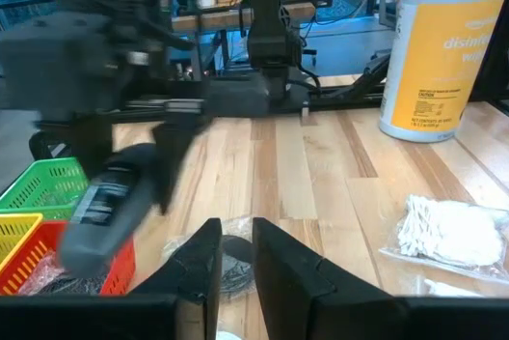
Q: For alignment with the disinfecting wipes canister at (444, 27), would you move the gripper left or right?
A: right
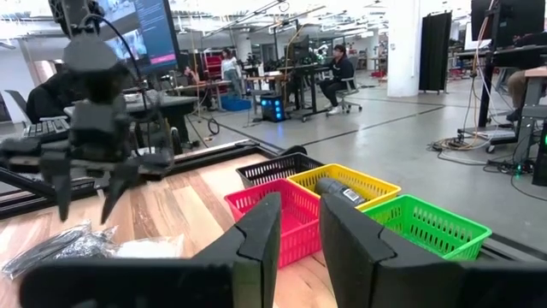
Q: For alignment with the yellow bin at (386, 191), would you move the gripper left or right?
A: right
